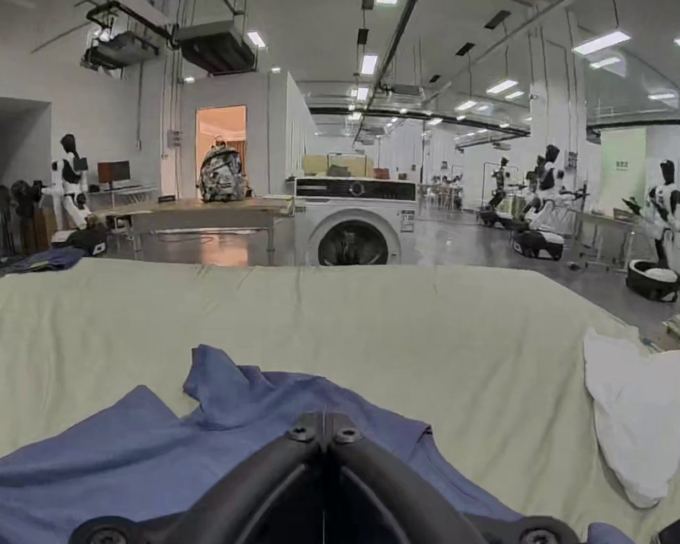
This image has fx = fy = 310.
camera-to-point (395, 426) distance: 33 cm
shallower of point (376, 36) and point (223, 204): point (223, 204)
nearer to lens (point (121, 181) / point (389, 98)): point (121, 181)
point (511, 361) depth from viewpoint: 48 cm
range to point (351, 394): 39 cm
straight-line distance point (121, 181) to point (351, 394): 600 cm
